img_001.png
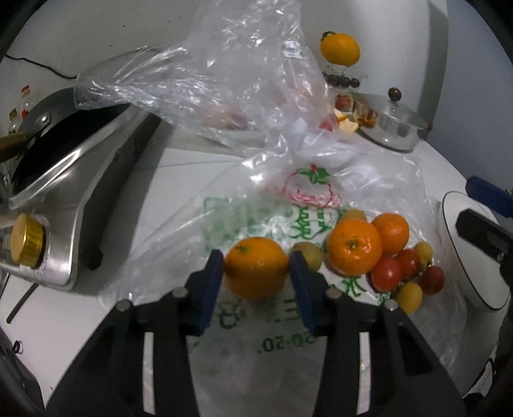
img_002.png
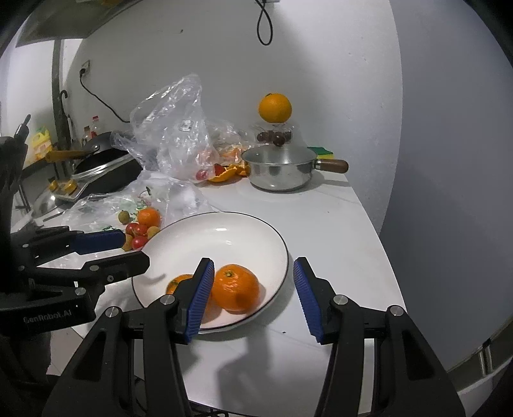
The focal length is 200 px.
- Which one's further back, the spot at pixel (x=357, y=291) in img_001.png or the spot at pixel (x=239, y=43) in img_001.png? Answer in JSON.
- {"result": "spot at pixel (x=239, y=43) in img_001.png"}
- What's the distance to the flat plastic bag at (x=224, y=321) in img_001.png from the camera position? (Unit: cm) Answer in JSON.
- {"result_cm": 12}
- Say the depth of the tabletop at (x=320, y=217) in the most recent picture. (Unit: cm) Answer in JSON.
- {"result_cm": 31}
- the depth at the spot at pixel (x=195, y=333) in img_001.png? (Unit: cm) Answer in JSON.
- {"result_cm": 6}
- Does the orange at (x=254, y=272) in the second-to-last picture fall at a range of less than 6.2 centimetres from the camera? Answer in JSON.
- {"result": false}
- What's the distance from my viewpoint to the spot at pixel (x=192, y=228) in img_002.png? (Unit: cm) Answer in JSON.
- {"result_cm": 27}
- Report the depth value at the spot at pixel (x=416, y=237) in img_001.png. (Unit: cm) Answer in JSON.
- {"result_cm": 15}
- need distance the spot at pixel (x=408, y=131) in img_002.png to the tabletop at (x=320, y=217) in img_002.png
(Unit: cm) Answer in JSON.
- {"result_cm": 33}
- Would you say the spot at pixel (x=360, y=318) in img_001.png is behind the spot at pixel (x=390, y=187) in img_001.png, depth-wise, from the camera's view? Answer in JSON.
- {"result": false}
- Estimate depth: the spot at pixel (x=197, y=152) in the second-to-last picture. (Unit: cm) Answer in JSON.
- {"result_cm": 27}
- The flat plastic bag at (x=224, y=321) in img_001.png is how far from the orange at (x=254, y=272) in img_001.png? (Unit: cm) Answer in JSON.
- {"result_cm": 5}
